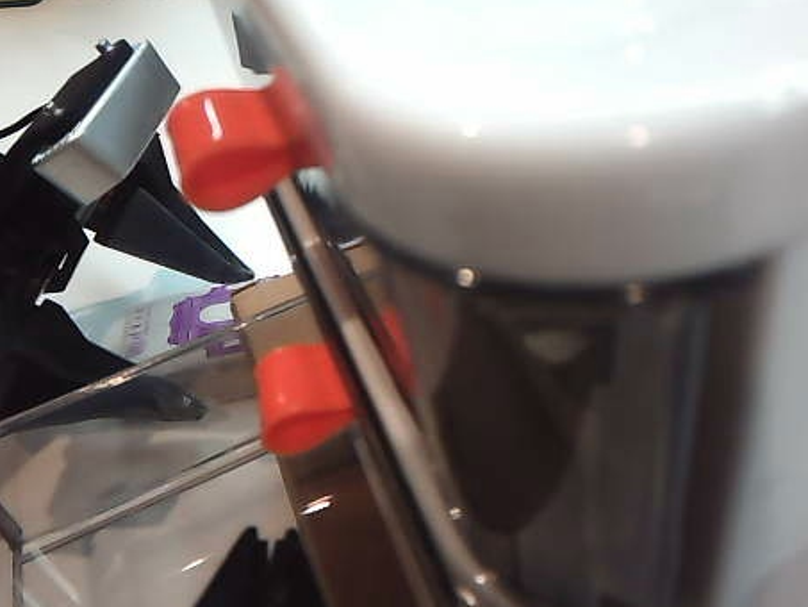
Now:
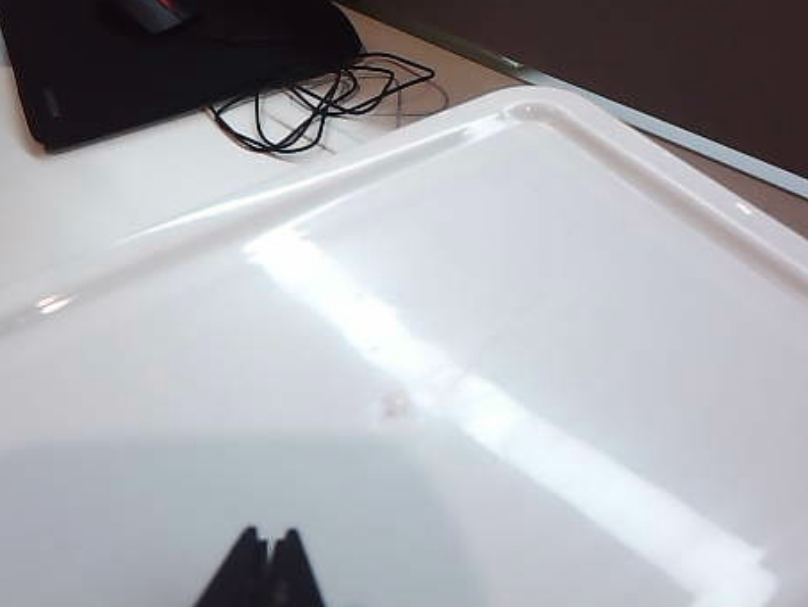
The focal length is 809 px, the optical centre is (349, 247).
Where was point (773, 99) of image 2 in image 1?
out of view
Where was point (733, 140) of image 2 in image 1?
out of view
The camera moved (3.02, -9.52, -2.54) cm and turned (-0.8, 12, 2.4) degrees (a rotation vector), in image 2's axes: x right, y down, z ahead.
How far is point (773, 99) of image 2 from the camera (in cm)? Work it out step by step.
Match in image 1: out of view, so can't triangulate
Depth by eye ≈ 49.3 cm
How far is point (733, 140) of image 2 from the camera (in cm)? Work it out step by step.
Match in image 1: out of view, so can't triangulate
Depth by eye ≈ 53.1 cm
